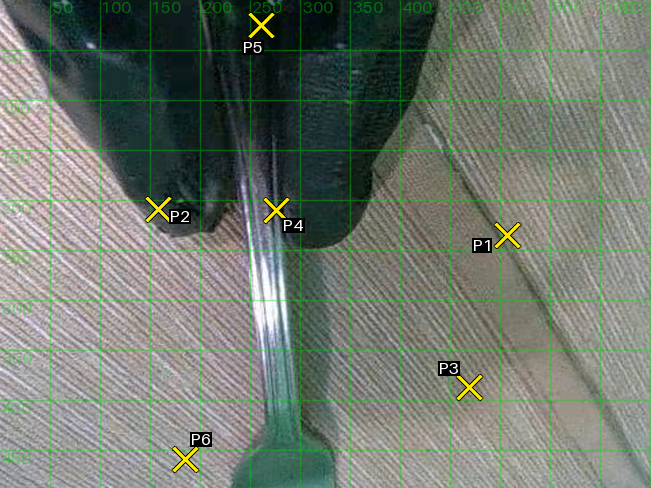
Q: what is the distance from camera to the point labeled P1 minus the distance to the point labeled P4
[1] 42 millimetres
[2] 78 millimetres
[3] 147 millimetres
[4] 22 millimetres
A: [4]
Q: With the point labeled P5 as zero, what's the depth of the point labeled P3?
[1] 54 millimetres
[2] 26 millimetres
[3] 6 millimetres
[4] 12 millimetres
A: [1]
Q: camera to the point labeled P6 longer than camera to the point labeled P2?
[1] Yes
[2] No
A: [1]
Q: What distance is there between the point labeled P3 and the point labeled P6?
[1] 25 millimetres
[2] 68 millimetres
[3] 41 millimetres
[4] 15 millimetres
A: [2]
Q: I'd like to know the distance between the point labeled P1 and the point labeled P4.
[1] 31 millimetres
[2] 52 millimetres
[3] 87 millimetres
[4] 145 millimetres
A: [2]
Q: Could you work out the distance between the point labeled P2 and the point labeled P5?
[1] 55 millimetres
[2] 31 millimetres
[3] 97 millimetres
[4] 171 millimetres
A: [2]
